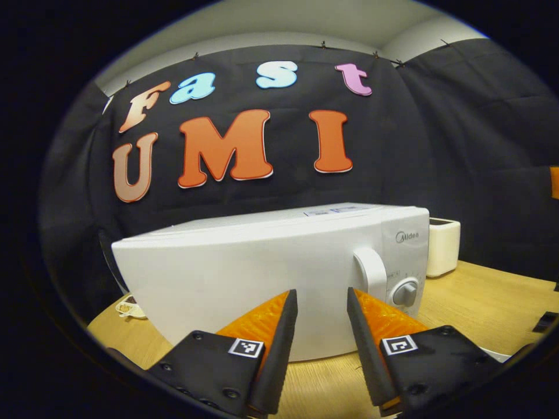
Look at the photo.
[request] Which is further into the scene, pixel (218, 268) or pixel (404, 148)?
[reply] Pixel (404, 148).
[request] which is nearer, pixel (211, 175) or the white box-shaped microwave oven seen at (269, 273)
[reply] The white box-shaped microwave oven seen at (269, 273).
[request] Depth-wise, which is further back, pixel (220, 185) or pixel (227, 312)?
[reply] Pixel (220, 185).
[request] Estimate the distance between the camera and pixel (320, 128).
[reply] 0.658 m.
[request] What's the camera depth reading for pixel (248, 195)?
[reply] 0.670 m.
[request] Say how far pixel (404, 148) is from the white box-shaped microwave oven seen at (269, 273).
[reply] 0.812 m.
[request] How far does pixel (320, 128) sit from pixel (227, 312)?
[reply] 0.724 m.
